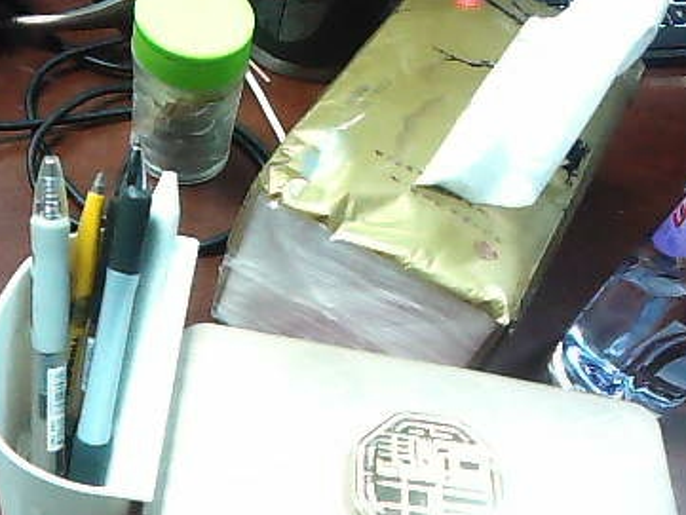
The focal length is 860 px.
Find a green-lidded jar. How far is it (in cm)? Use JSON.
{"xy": [192, 38], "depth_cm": 35.4}
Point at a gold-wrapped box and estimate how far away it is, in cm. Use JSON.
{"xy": [352, 257], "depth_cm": 30.4}
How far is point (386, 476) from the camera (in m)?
0.237
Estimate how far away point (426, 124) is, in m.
0.321
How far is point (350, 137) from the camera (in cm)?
31.5
